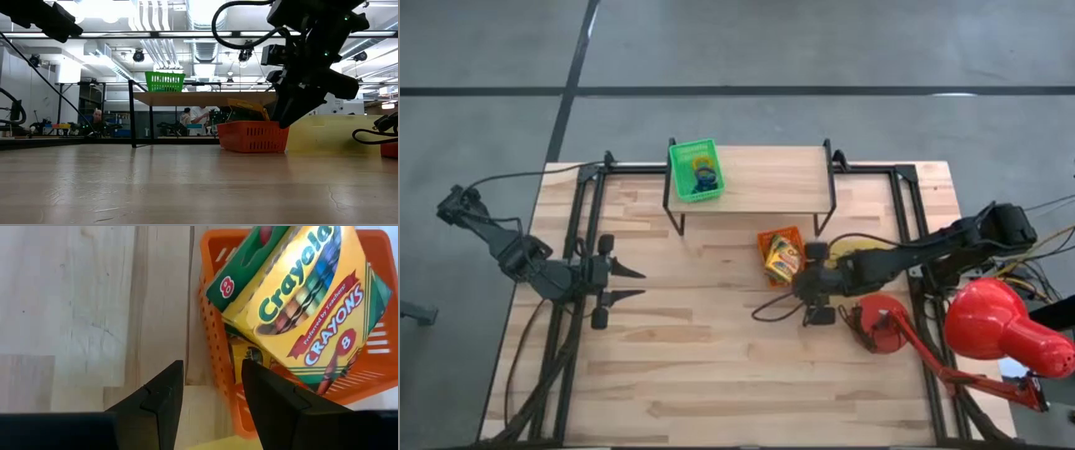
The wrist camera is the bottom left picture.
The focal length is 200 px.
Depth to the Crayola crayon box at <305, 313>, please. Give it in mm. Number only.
98
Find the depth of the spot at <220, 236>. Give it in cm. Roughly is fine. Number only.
11
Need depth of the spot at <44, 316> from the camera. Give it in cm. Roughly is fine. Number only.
13
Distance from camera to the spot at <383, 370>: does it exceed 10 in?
No
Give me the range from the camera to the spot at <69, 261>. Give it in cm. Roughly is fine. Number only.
14
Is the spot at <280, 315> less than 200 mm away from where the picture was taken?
Yes
